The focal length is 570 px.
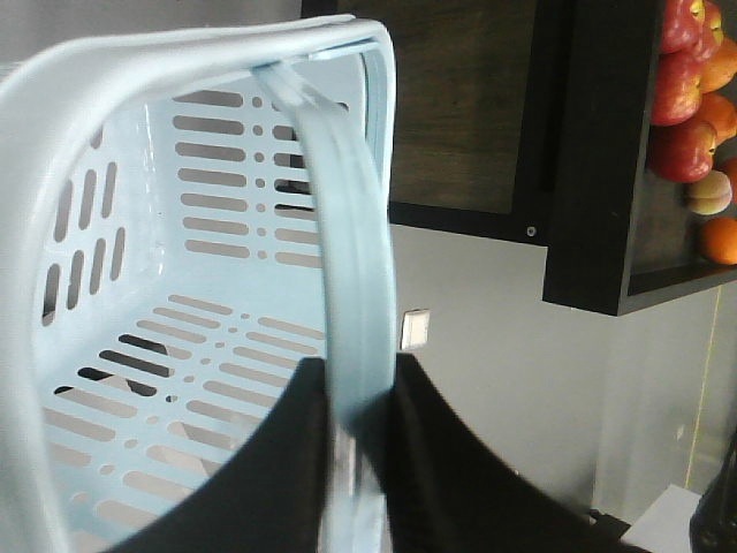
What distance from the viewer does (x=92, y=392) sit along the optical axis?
28.4 cm

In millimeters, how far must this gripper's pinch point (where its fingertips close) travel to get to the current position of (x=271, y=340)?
229

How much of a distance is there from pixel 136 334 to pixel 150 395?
0.041 meters

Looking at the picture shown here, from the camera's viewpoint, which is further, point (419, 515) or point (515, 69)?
point (515, 69)

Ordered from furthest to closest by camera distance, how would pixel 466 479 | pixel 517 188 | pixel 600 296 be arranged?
pixel 517 188 > pixel 600 296 > pixel 466 479

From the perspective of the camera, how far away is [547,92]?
80.1cm

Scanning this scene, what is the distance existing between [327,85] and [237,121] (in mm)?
93

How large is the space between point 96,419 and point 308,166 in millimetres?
214

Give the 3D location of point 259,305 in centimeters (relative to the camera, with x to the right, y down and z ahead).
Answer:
(-6.0, 3.4, 35.9)

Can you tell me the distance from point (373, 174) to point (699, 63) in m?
0.816

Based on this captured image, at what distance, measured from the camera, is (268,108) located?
1.180ft

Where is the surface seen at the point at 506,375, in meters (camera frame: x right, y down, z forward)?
(0.545, 0.438, 2.049)

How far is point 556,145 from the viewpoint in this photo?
0.787 m

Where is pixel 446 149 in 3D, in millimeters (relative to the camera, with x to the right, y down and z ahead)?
(151, -170, 935)

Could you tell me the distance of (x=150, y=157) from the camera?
0.348 m

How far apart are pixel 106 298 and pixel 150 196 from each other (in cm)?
6.7

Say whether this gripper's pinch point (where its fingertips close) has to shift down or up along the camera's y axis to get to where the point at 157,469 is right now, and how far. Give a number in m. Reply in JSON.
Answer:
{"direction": "down", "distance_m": 0.067}

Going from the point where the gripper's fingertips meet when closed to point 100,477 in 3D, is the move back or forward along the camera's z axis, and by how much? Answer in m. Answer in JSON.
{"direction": "forward", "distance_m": 0.139}

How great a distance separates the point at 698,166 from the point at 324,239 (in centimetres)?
87.1

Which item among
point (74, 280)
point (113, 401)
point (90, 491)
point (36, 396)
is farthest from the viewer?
point (74, 280)

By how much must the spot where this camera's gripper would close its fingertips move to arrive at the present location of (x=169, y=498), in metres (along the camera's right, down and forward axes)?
(-0.079, 0.075, 0.124)

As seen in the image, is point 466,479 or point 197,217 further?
point 197,217

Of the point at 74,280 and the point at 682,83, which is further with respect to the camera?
the point at 682,83

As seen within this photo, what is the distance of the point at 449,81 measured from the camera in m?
0.928

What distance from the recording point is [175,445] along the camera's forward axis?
0.880ft

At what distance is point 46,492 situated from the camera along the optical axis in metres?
0.112

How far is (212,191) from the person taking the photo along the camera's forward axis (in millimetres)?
356
